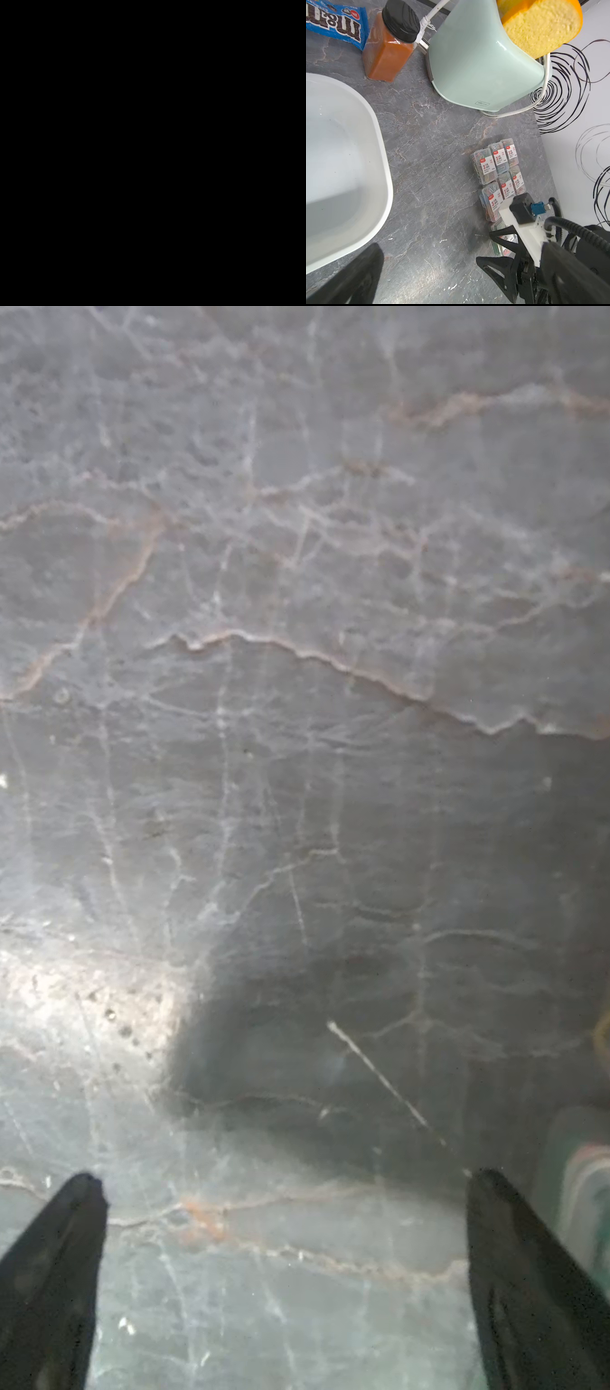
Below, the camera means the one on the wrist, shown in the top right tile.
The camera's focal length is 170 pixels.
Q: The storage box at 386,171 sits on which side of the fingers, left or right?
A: left
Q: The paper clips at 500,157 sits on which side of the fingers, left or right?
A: right
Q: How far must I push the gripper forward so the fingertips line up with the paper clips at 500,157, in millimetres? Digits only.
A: 299
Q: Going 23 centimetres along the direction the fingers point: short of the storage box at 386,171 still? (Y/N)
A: N
